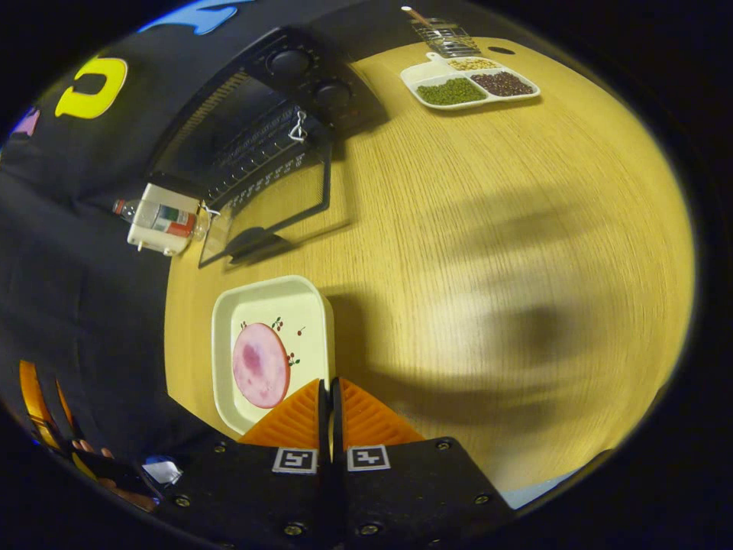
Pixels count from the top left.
Depth-wise, which is further back, the bottle at [163, 217] or the point at [123, 356]? Tell me briefly.
Answer: The point at [123, 356] sits farther back.
The point at [178, 444] is how far from the camera? In metres, please. Roughly is fine. Tell me briefly.
Answer: 0.52 meters, roughly.
Camera distance of the point at [447, 312]? In metres, please. Roughly is fine. Tell me briefly.
Answer: 0.16 meters or so.
Which object has the greater depth, the point at [469, 245] or the point at [147, 406]? Tell me briefly.
Answer: The more distant is the point at [147, 406].
What's the distance from my viewpoint to the point at [393, 415]? In metres, please. Roughly is fine. Tell me briefly.
Answer: Depth: 0.10 meters.
Camera distance of the point at [446, 282]? In metres, please. Roughly is fine. Tell me briefly.
Answer: Looks like 0.16 meters.
Measure the bottle at [163, 217] to the point at [123, 356], straight line. In metres, please. Roughly is fine. Tell me briefly.
Answer: They're about 0.63 meters apart.
